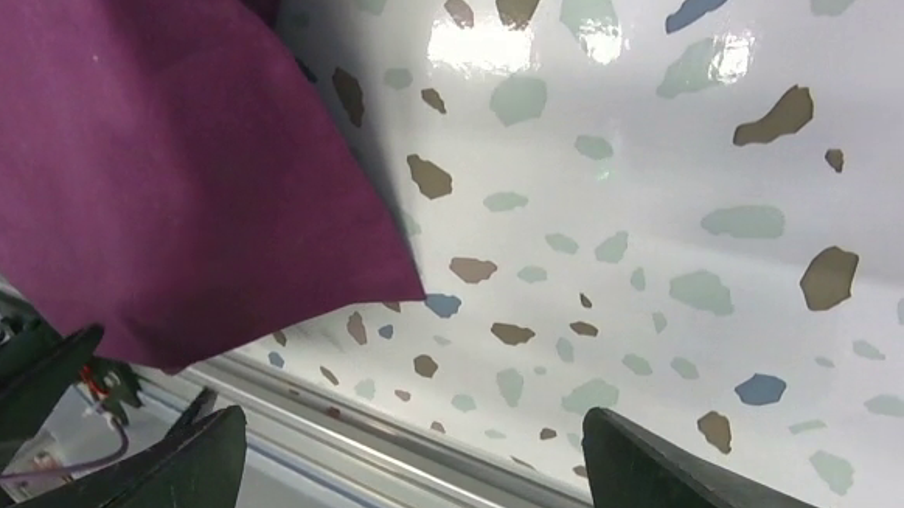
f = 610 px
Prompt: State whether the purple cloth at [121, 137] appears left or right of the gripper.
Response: I'm going with left.

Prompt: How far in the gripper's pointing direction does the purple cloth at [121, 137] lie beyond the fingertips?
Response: 0.09 meters or so.

